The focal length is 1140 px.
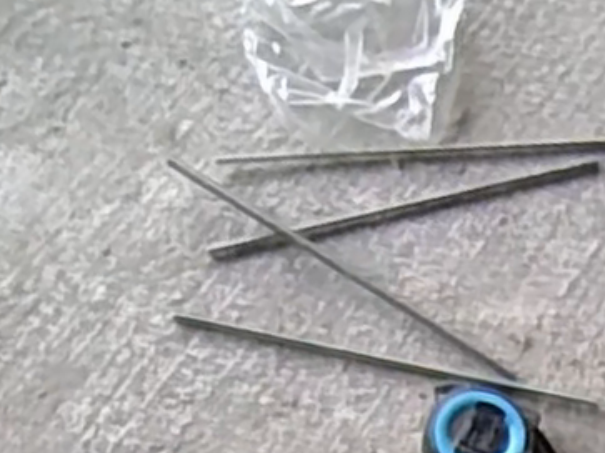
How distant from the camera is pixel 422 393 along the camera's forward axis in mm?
673

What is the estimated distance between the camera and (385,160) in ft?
2.478

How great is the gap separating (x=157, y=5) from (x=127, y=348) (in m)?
0.264

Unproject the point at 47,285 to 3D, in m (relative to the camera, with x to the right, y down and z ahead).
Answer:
(-0.160, 0.038, 0.723)

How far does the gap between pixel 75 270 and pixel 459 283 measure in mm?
243

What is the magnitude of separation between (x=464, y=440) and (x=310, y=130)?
25.3 centimetres

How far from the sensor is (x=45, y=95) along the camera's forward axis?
79.0 cm

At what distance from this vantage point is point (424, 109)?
2.516 ft

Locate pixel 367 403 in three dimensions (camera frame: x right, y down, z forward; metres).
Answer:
(0.039, 0.106, 0.672)

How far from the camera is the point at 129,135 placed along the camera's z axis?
0.774 metres

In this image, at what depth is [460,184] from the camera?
744 millimetres

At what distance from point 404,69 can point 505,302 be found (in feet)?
0.606

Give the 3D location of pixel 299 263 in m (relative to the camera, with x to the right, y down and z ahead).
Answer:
(-0.002, 0.024, 0.717)

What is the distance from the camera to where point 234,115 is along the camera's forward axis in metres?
0.782

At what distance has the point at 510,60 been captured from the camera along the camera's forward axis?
2.610 ft

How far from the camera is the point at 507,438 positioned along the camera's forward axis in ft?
2.020
